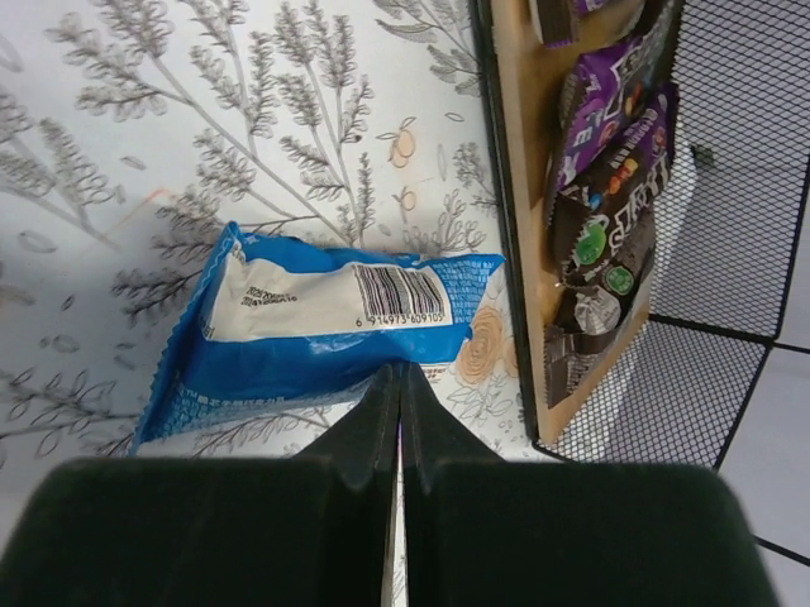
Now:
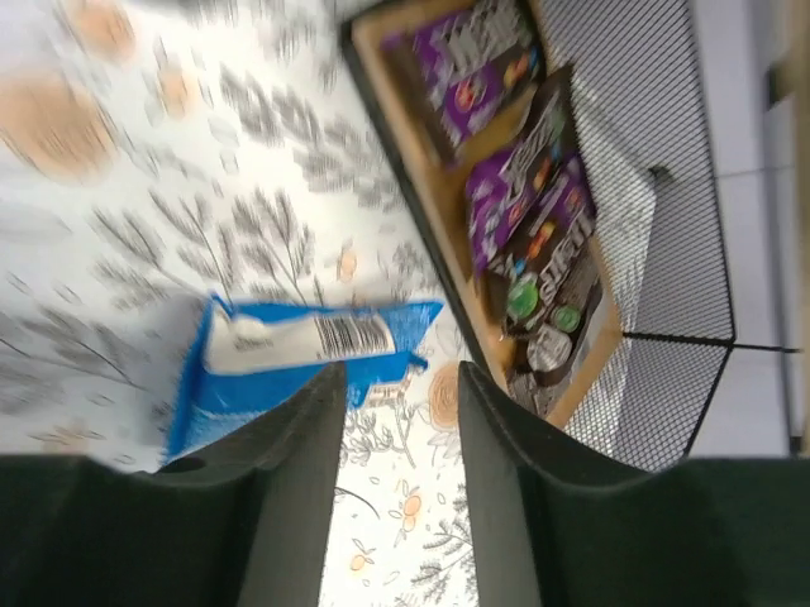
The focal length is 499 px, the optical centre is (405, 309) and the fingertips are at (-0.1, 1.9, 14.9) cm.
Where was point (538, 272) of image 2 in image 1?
[612, 214]
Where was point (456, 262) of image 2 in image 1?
[525, 180]
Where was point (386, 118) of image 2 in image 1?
out of view
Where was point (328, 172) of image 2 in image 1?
[404, 11]
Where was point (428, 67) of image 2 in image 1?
out of view
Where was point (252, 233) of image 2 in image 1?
[296, 58]
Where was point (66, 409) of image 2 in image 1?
out of view
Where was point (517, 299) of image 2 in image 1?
[583, 240]
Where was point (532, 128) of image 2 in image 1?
[647, 30]
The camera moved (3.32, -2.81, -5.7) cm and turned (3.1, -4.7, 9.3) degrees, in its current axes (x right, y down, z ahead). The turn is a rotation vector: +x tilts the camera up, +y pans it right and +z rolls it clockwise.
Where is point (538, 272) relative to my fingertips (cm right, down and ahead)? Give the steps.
Match in image 1: (612, 214)
Lens distortion: small
Without the rotation = (612, 214) rotated by (-3.1, 4.7, -9.3) degrees = (642, 202)
Shift in x = 642 - 538 = 104 px
Pixels from centre = 642 - 405 = 237 px
Depth = (focal length · move right - pixels from centre · move ahead) / shift = (499 · 3.32 - 237 · (-5.7)) / 104 = (1656.68 - (-1350.9)) / 104 = 3007.58 / 104 = 28.9 cm
Right of the camera = (x - centre x) · depth / focal length = (538 - 405) · 28.9 / 499 = 7.7 cm
Down from the camera = (y - centre y) · depth / focal length = (272 - 309) · 28.9 / 499 = -2.1 cm
From the fingertips = (right, down, depth) - fingertips = (7.7, -2.1, 28.9) - (-0.1, 1.9, 14.9) = (7.8, -4.0, 14.0) cm
Would the fingertips close on that exact spot? no
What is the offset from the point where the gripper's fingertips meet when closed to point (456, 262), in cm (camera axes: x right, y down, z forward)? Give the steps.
Match in image 1: (525, 180)
Lens distortion: small
Without the rotation = (525, 180) rotated by (-3.1, 4.7, -9.3) degrees = (546, 185)
Shift in x = 546 - 456 = 90 px
Pixels from centre = 546 - 405 = 141 px
Depth = (focal length · move right - pixels from centre · move ahead) / shift = (499 · 3.32 - 141 · (-5.7)) / 90 = (1656.68 - (-803.7)) / 90 = 2460.38 / 90 = 27.3 cm
Right of the camera = (x - centre x) · depth / focal length = (456 - 405) · 27.3 / 499 = 2.8 cm
Down from the camera = (y - centre y) · depth / focal length = (262 - 309) · 27.3 / 499 = -2.6 cm
From the fingertips = (right, down, depth) - fingertips = (2.8, -2.6, 27.3) - (-0.1, 1.9, 14.9) = (2.9, -4.5, 12.4) cm
Would the fingertips close on that exact spot? no
